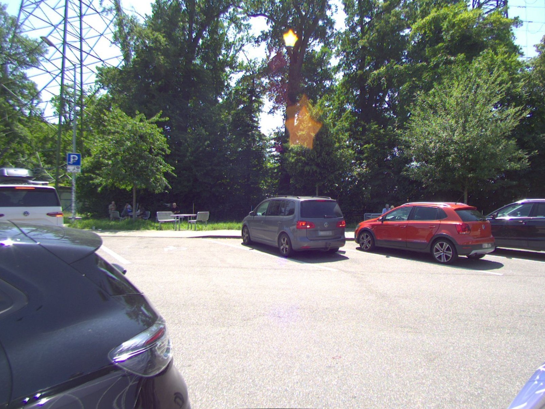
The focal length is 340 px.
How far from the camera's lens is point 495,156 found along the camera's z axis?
17.1 m

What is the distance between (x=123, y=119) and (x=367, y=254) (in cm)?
1440

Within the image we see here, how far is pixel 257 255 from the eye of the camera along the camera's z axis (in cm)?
907

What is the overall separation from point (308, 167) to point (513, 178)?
1252cm

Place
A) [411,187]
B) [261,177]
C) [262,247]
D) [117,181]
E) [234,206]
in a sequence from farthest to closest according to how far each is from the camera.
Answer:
[234,206]
[261,177]
[411,187]
[117,181]
[262,247]

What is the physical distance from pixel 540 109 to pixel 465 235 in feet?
60.4

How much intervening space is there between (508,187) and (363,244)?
49.2 ft

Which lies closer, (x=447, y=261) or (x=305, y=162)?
(x=447, y=261)

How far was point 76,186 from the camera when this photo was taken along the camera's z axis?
31.3 metres

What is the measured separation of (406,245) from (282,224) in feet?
11.2

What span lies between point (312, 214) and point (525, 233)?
5905 mm

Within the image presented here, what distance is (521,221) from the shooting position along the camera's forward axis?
30.5 feet

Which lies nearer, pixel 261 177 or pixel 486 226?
pixel 486 226

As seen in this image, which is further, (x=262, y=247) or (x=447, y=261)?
(x=262, y=247)

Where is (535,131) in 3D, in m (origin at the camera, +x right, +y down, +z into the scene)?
(17.17, -4.61, 21.69)

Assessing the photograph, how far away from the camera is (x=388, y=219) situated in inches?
384

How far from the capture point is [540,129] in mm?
19865

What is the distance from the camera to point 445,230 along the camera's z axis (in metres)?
8.21

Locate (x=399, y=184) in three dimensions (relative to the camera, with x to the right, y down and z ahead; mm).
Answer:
(9019, -1343, 23790)

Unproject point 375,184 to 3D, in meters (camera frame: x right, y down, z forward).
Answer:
(7.42, -1.37, 24.28)

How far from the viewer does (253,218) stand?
11.0 meters

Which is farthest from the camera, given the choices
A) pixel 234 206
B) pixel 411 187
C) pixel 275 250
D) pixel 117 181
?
pixel 234 206

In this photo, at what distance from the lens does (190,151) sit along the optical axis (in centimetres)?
2630
